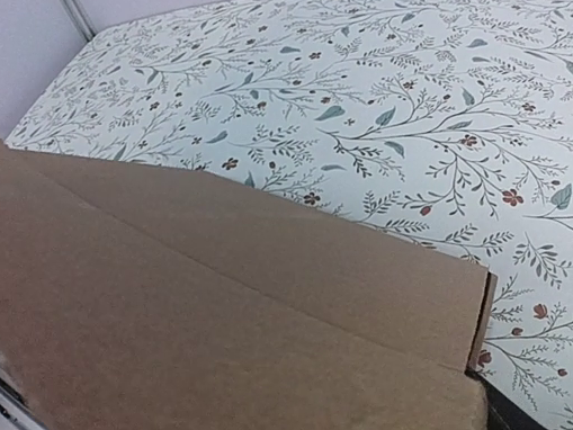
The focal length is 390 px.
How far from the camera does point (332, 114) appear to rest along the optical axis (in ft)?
1.324

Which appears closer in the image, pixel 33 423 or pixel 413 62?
pixel 33 423

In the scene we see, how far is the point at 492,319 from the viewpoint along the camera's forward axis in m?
0.244

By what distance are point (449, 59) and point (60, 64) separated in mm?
848

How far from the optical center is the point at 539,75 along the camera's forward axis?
14.24 inches

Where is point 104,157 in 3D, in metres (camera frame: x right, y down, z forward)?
(-0.247, -0.076, 0.476)

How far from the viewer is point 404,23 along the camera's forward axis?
481 millimetres

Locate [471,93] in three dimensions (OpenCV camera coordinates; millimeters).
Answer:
(201, -131, 372)

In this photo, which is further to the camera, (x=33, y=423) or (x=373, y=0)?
(x=373, y=0)

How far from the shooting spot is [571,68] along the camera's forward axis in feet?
1.171

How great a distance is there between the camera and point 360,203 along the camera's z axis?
1.085ft

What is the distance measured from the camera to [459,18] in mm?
461

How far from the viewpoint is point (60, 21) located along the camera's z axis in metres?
0.741

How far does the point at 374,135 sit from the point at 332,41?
0.204 metres

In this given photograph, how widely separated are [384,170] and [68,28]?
87.1 centimetres

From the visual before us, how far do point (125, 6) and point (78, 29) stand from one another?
168 millimetres

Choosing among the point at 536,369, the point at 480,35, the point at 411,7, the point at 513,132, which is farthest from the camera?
the point at 411,7

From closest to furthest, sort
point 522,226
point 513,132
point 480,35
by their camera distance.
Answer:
point 522,226 → point 513,132 → point 480,35

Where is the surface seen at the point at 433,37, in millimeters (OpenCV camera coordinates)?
(194, -234, 445)

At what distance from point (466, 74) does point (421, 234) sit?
0.223 meters

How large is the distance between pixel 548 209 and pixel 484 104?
143mm

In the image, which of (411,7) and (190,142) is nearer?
(190,142)

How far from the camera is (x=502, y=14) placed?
1.470ft
